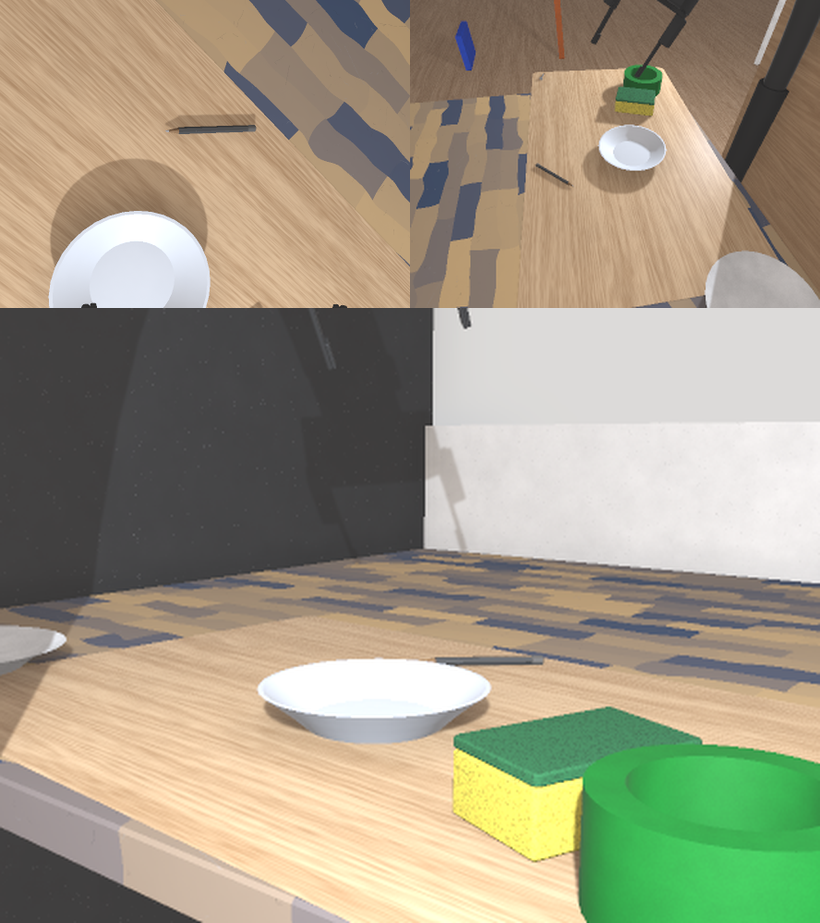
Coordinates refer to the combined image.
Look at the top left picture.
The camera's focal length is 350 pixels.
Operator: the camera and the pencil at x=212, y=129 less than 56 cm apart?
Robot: yes
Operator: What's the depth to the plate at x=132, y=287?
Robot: 34.4 cm
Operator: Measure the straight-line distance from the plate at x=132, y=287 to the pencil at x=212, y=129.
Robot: 17.6 cm
